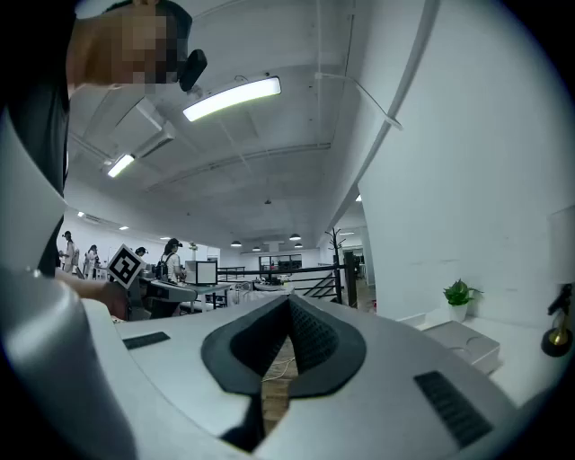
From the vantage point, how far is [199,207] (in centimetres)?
456.8

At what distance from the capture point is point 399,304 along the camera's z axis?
0.914 m

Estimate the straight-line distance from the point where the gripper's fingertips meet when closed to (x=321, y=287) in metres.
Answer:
4.178

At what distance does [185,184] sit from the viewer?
10.832 ft

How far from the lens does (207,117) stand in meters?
1.693

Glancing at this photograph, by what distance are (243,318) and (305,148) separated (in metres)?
3.094

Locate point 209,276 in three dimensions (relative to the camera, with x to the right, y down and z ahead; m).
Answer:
(-1.521, 0.941, 2.290)

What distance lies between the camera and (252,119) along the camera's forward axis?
6.309 feet

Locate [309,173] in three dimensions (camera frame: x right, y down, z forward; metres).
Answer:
(0.566, -1.495, 3.619)

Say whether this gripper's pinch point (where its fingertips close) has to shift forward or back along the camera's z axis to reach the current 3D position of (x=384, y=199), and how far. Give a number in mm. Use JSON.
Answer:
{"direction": "forward", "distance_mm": 1062}

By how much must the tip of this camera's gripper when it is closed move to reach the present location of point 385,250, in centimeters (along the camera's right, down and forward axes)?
(99.1, 18.2, 109.3)

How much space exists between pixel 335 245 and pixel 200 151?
3.388 metres

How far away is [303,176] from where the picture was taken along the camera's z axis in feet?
12.232

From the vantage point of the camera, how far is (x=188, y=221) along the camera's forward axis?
472.5 cm

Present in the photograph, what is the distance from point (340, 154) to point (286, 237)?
3.919m

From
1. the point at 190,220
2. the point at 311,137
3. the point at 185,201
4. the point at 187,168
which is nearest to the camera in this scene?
the point at 311,137

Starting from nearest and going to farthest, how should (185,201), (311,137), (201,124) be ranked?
(201,124)
(311,137)
(185,201)

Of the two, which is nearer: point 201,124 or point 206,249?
point 201,124

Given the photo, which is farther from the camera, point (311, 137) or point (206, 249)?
point (206, 249)

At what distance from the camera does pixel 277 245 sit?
5351 millimetres

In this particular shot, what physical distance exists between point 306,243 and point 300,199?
5.801 feet

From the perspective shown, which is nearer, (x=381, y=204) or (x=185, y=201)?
(x=381, y=204)

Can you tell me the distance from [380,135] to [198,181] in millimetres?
4173

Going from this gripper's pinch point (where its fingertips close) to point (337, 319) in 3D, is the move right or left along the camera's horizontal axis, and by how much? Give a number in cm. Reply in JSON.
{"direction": "right", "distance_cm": 3.4}

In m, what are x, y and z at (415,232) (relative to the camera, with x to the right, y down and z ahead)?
(0.916, 0.037, 0.771)

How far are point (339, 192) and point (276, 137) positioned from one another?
1637 millimetres

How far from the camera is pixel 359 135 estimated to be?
51.84 inches
